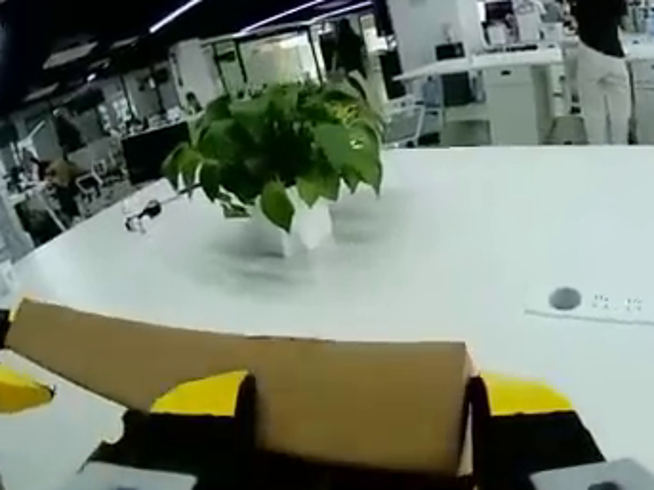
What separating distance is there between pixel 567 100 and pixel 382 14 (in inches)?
143.48

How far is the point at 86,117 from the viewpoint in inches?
194.63

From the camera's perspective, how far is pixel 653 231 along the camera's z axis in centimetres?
43.8

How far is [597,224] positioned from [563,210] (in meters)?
0.07

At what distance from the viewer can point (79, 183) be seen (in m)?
4.47

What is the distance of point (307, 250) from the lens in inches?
27.72

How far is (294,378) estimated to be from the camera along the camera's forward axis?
4.69 inches

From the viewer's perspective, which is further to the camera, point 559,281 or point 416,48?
point 416,48

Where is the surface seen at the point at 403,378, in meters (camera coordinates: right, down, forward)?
(0.021, 0.038, 0.109)

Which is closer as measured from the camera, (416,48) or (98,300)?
(98,300)

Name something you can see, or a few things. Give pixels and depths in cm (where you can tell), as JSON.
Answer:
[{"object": "round cable port", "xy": [563, 300]}, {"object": "lid", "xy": [323, 401], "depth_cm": 10.9}, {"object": "potted green plant", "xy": [283, 163], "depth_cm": 58.5}]

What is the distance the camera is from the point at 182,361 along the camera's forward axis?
14.7 centimetres

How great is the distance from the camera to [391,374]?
0.365 ft

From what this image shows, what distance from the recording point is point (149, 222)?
1140 millimetres

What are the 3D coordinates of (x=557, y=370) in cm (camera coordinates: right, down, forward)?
(21.8, 12.8, 32.9)

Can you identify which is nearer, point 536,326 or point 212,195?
point 536,326

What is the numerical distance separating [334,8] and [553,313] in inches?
233.31

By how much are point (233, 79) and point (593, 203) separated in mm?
5705
